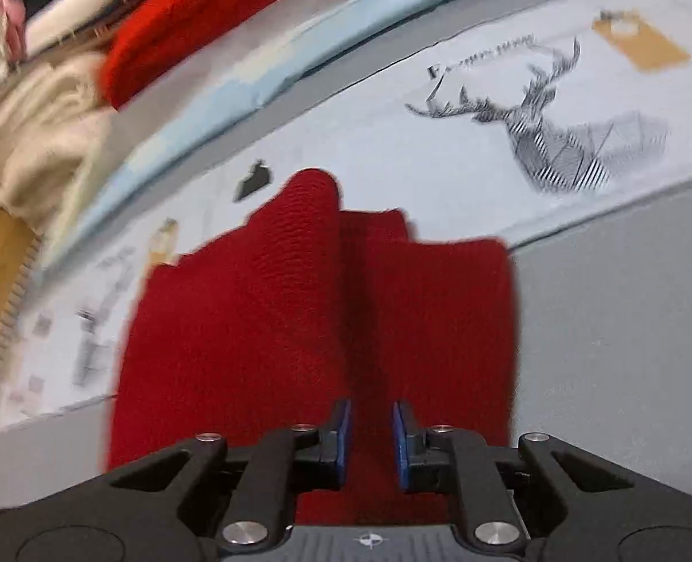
- What's the camera depth reading for the garment seen at <284, 325>, in cm? Roughly is fine.
- 22 centimeters
- Tell me how far into the scene the spot at <68, 408> sits, measured from the camera. I need it in cm. Roughly is fine.
- 51 centimeters
- How far does the camera sit from the spot at <365, 51>, in cm? Roughly is fine.
- 54 centimeters
